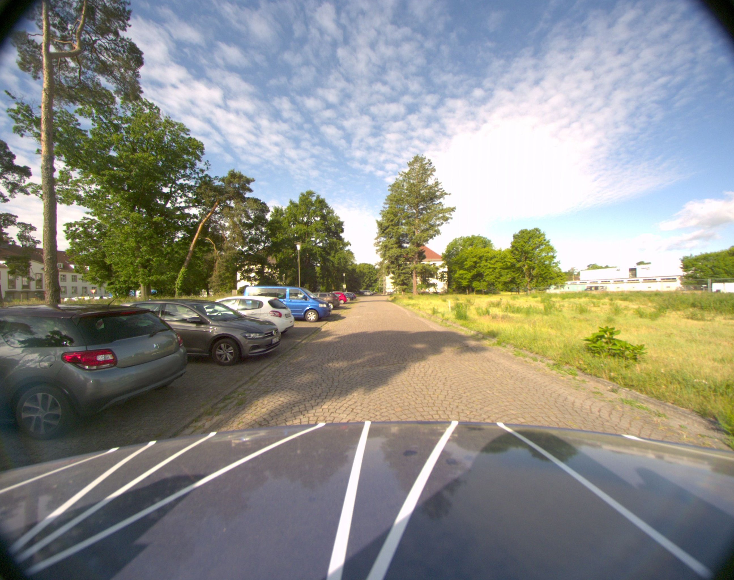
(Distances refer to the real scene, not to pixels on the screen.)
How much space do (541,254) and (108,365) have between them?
4869cm

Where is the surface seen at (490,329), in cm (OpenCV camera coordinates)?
(445, 134, 937)

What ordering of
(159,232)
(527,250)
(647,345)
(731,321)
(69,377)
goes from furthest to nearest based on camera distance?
(527,250), (159,232), (731,321), (647,345), (69,377)

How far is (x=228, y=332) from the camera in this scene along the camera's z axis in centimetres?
569

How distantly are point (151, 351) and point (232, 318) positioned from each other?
3.39 meters

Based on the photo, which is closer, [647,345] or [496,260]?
[647,345]

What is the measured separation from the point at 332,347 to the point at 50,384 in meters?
5.66

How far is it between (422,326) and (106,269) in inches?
2680

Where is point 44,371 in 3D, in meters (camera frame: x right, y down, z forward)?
(-3.51, 0.85, 2.80)

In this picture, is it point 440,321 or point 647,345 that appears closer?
point 647,345

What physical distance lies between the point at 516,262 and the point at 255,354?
150 feet

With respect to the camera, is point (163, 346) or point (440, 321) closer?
point (163, 346)

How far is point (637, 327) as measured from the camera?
9611mm

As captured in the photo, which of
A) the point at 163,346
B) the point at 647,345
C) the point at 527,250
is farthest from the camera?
the point at 527,250

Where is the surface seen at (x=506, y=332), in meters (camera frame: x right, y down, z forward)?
(4.60, 1.33, 8.59)

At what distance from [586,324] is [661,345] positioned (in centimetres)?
391

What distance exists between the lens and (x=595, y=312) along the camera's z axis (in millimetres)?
14489

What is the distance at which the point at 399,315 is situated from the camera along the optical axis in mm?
16975

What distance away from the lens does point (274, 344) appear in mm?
6427

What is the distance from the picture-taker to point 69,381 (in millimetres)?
2893

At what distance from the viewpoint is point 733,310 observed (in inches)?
450

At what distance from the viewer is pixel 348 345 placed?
26.4 feet

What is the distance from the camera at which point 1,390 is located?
2.72 m
